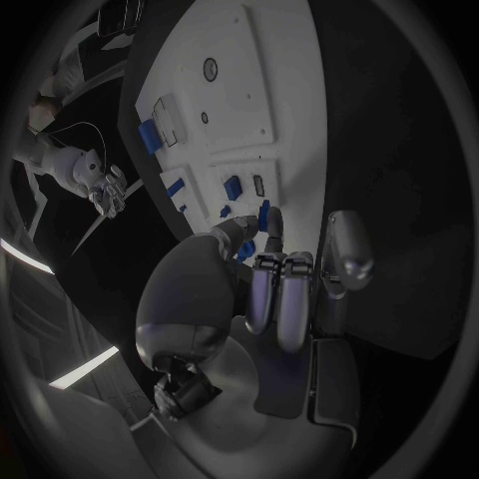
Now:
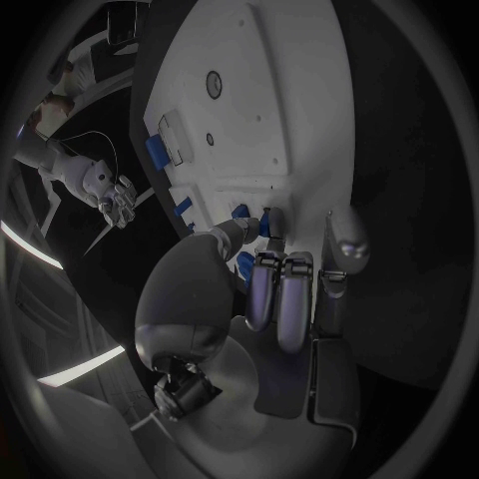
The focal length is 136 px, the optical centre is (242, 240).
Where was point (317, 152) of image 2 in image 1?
[298, 122]
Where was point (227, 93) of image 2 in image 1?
[221, 76]
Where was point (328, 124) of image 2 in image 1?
[306, 99]
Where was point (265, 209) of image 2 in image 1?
[255, 177]
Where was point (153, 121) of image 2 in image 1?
[146, 106]
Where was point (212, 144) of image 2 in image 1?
[206, 122]
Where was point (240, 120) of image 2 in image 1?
[233, 98]
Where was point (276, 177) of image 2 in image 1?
[264, 146]
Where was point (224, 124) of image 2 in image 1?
[218, 103]
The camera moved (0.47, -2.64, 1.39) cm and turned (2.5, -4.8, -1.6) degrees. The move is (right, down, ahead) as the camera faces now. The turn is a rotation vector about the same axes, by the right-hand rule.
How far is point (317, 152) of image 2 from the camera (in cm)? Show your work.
Same point in image 1: (298, 122)
Lens distortion: too large to triangulate
Depth by eye ≈ 8.4 cm
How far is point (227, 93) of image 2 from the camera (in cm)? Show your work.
Same point in image 1: (221, 76)
Lens distortion: too large to triangulate
Depth by eye ≈ 9.2 cm
